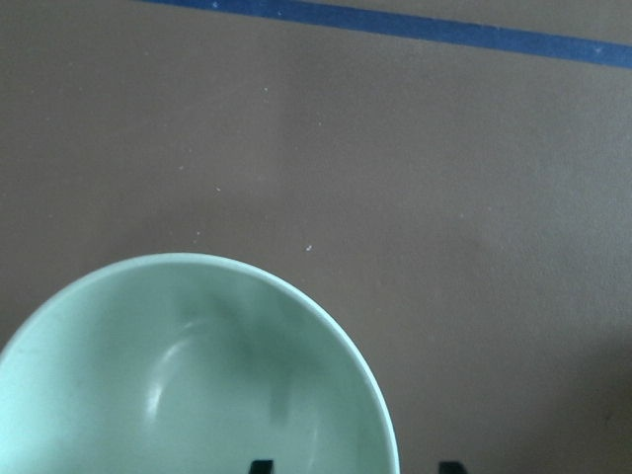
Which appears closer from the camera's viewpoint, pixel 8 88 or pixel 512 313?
pixel 512 313

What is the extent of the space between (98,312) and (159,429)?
0.058 metres

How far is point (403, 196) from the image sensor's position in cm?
19.4

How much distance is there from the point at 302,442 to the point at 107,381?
0.082 m

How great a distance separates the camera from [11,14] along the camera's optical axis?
215 millimetres

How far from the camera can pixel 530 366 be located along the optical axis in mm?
185

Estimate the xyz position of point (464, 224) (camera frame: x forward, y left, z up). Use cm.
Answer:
(19.2, -6.2, 0.5)

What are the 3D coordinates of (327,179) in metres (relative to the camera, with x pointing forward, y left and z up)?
(0.197, -0.004, 0.024)

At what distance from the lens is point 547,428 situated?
183mm

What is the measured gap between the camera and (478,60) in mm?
196

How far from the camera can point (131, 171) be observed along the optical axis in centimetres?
20.4

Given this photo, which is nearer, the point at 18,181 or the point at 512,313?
the point at 512,313

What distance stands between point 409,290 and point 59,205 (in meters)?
0.159

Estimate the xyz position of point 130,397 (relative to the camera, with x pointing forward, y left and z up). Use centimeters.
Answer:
(18.7, 7.6, -6.6)

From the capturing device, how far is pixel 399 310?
0.191 metres

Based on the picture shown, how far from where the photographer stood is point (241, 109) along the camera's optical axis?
0.203m

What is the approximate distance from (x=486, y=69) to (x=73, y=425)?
0.720 feet

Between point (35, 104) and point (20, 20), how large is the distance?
42mm

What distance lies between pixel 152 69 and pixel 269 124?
0.197 ft

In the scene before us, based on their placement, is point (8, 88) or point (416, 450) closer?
point (416, 450)

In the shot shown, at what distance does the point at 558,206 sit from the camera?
189mm
